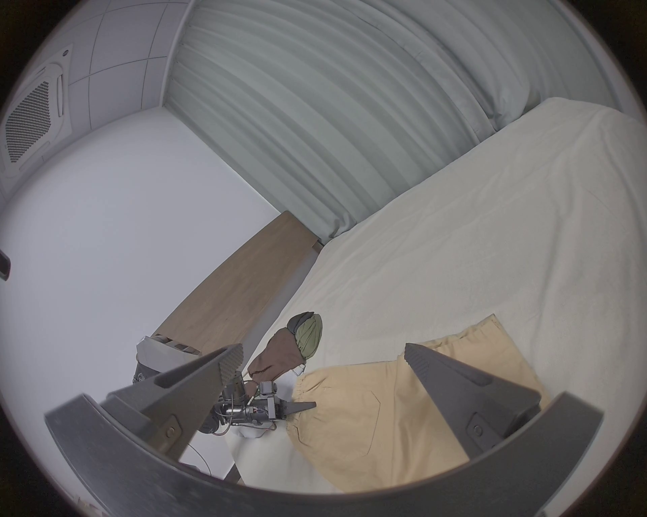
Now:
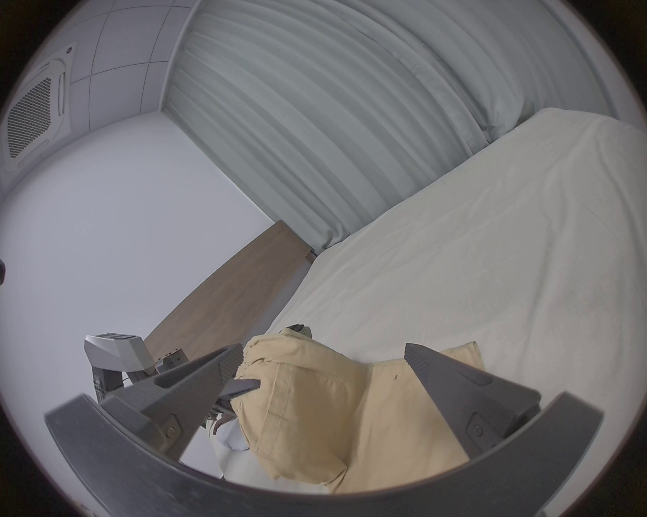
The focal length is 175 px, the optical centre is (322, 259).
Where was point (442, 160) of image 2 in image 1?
[449, 147]
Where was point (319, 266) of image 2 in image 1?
[327, 255]
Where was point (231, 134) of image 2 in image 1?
[234, 125]
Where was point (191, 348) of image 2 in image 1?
[201, 338]
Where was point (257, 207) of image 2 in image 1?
[263, 198]
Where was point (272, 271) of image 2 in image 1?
[280, 261]
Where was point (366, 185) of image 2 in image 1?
[373, 173]
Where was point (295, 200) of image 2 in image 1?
[301, 190]
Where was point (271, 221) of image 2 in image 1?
[277, 212]
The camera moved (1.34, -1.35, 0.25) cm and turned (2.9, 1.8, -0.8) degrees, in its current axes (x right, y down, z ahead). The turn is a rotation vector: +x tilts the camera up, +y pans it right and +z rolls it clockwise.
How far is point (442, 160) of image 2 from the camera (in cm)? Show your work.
Match in image 1: (449, 147)
Lens distortion: too large to triangulate
Estimated depth ≈ 80.9 cm
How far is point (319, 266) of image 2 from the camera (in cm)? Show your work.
Match in image 1: (327, 255)
Lens distortion: small
Corrected for the turn = (327, 255) rotated by (-2.9, -1.8, 0.8) degrees = (321, 264)
Disparity in x = 321 − 319 = 2 px, too small to triangulate
Estimated depth ≈ 125.1 cm
